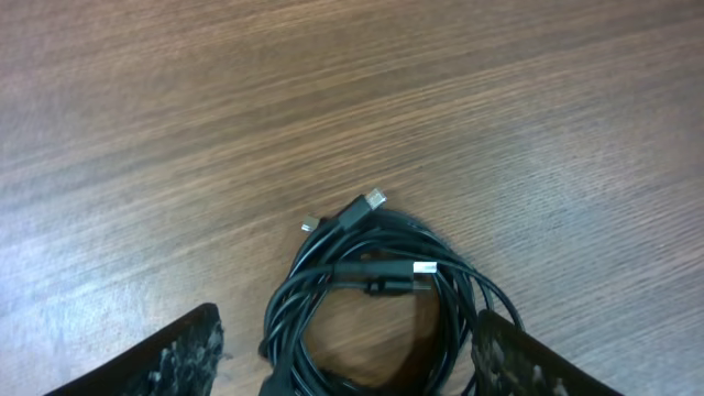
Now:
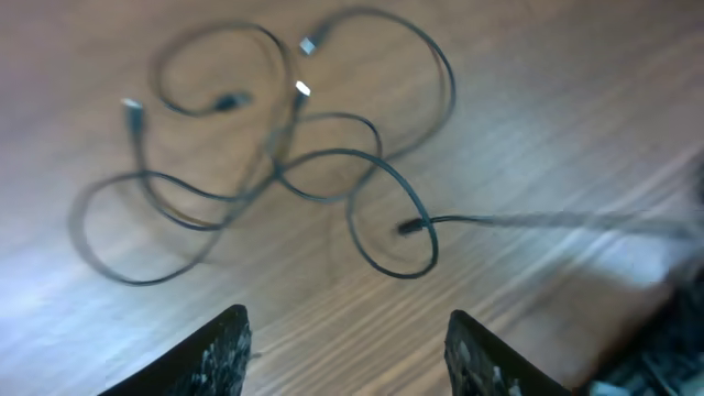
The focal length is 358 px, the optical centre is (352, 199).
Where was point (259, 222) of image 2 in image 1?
out of view
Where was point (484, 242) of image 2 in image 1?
out of view
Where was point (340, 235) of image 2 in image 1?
out of view
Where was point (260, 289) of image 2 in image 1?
out of view
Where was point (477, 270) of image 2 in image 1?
out of view
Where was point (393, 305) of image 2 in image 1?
out of view
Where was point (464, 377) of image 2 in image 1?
on the gripper
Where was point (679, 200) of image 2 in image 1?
out of view
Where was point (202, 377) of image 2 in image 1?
on the gripper
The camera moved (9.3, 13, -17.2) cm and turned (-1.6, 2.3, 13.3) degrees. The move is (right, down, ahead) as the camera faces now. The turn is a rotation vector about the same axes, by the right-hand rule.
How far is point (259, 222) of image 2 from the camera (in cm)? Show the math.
In image 1: out of view, so can't triangulate
Depth by eye ≈ 33.8 cm
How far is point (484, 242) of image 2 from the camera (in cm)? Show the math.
In image 1: out of view, so can't triangulate
Depth by eye ≈ 37.1 cm
